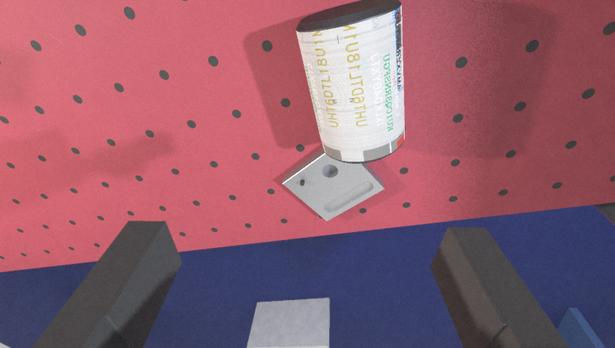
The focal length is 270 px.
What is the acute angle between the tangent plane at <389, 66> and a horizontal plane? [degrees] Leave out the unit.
40

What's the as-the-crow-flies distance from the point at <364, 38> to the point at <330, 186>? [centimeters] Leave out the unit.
17.7

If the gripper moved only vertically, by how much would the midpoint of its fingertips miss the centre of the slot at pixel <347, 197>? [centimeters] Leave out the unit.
14.9

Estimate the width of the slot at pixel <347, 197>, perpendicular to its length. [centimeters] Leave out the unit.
1.7

